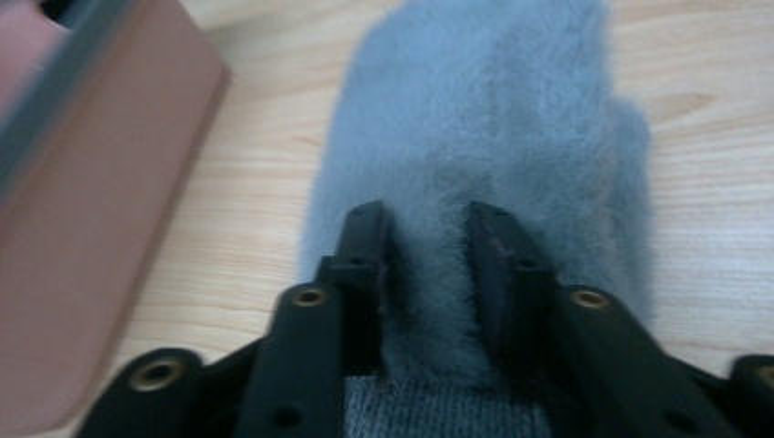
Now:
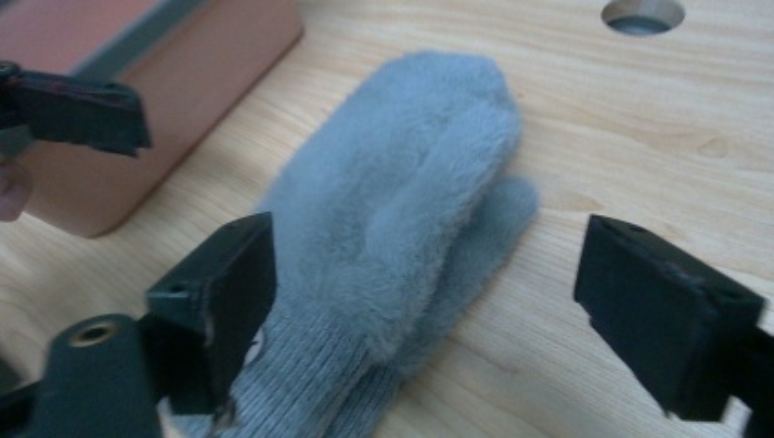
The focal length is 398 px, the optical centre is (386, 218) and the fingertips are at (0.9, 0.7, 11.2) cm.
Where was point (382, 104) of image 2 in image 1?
[409, 73]
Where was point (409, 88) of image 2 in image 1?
[429, 41]
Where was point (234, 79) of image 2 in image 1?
[172, 147]
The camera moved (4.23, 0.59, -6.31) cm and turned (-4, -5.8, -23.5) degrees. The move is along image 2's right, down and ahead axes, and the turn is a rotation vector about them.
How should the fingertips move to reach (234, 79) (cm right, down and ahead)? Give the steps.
Same point in image 1: (172, 147)
Lens distortion: small
With the camera's turn undone = (172, 147) rotated by (4, 5.8, 23.5) degrees = (266, 52)
Shift in x = 266 − 234 = 32 px
Pixels from centre = 266 − 386 = -120 px
Depth = (focal length × move right − pixels from centre × move ahead) / shift = (398 × 4.23 − (-120) × (-6.31)) / 32 = (1683.54 − 757.2) / 32 = 926.34 / 32 = 28.9 cm
Right of the camera = (x − centre x) × depth / focal length = (234 − 386) × 28.9 / 398 = -11.0 cm
Down from the camera = (y − centre y) × depth / focal length = (79 − 218) × 28.9 / 398 = -10.1 cm
Offset = (right, down, depth) − fingertips = (-11.0, -10.1, 28.9) − (0.9, 0.7, 11.2) = (-11.9, -10.8, 17.7) cm
Is that point where the fingertips would close? no
